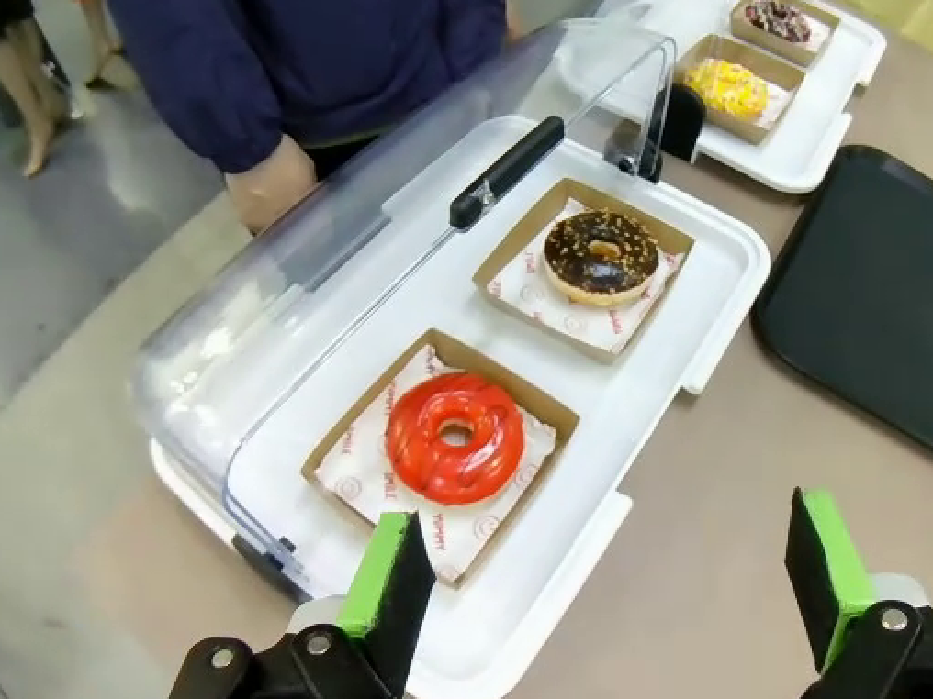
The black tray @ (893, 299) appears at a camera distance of 579 mm.
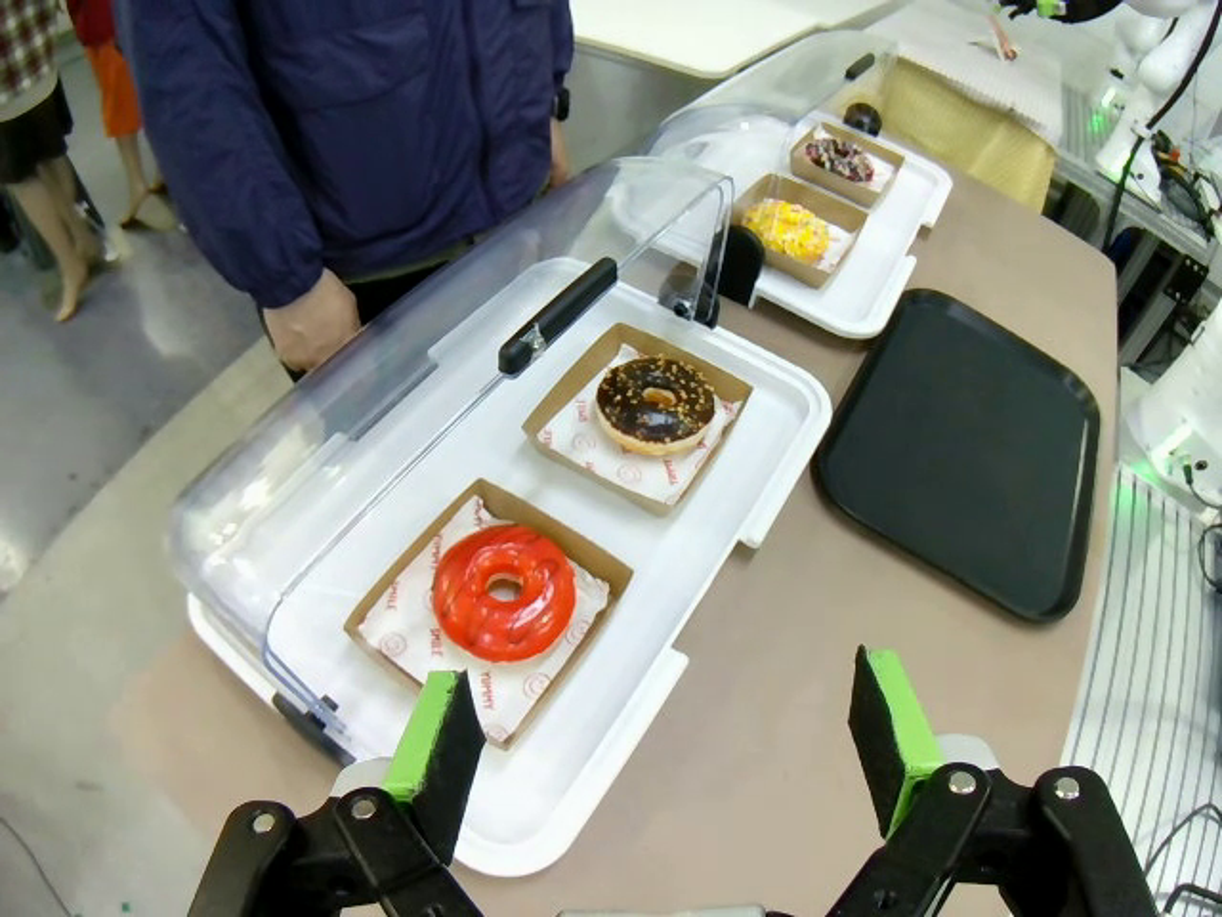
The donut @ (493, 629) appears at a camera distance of 405 mm.
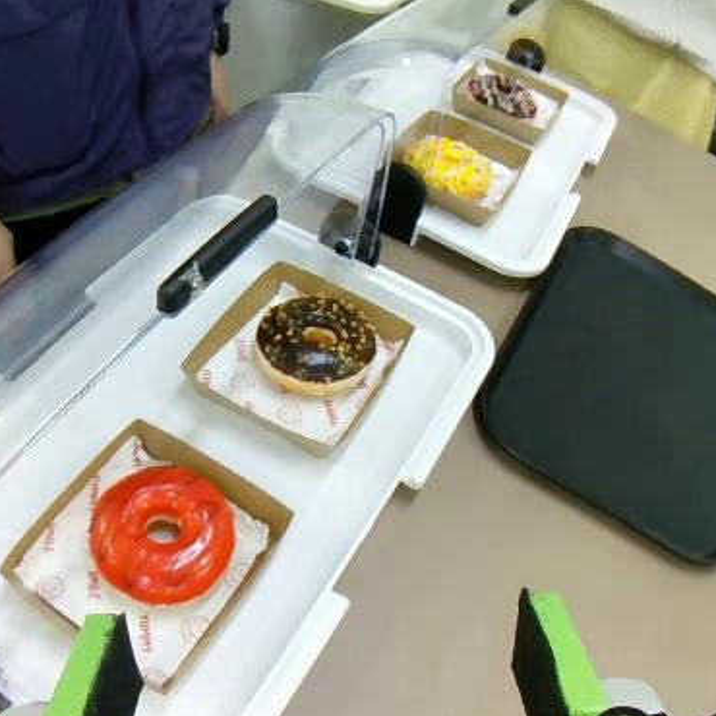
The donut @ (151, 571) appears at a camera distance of 405 mm.
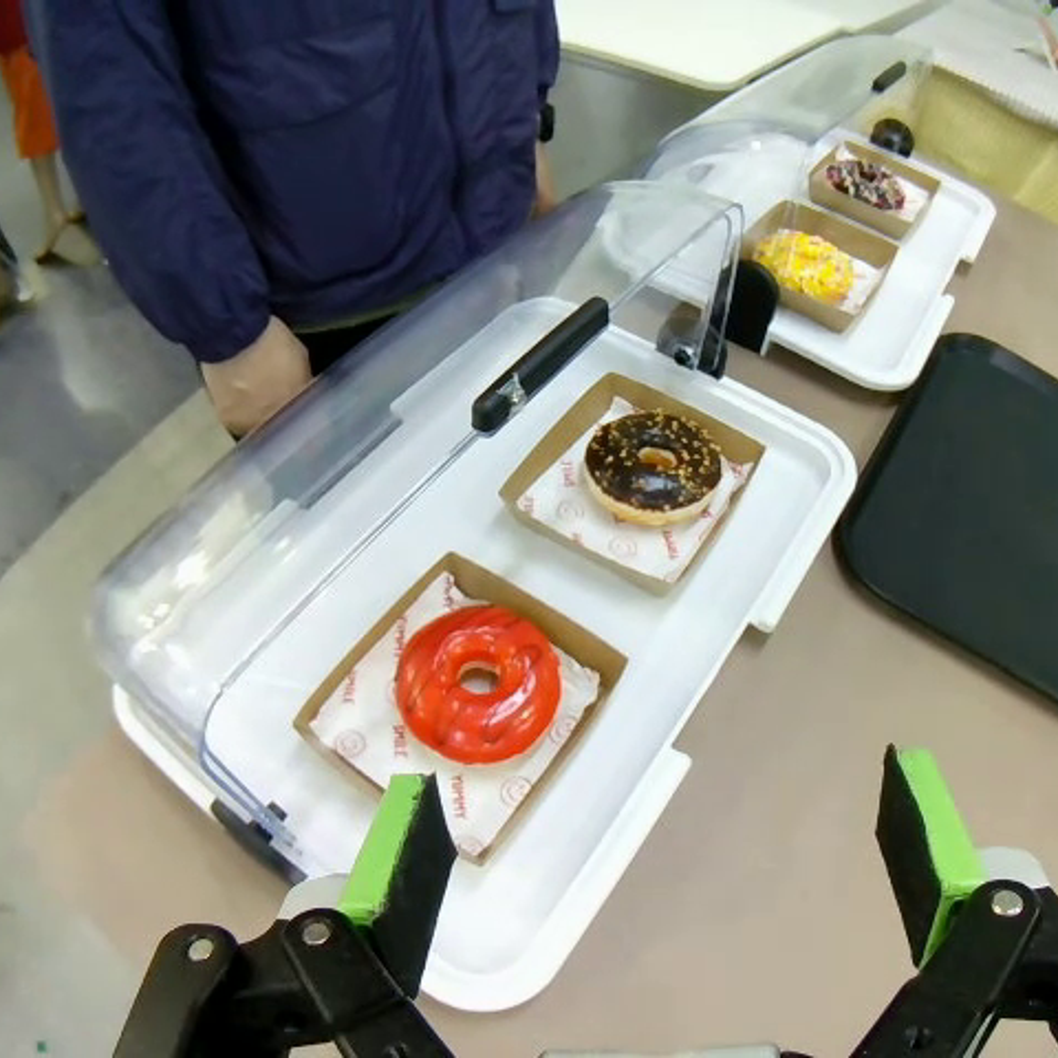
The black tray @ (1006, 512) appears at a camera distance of 585 mm.
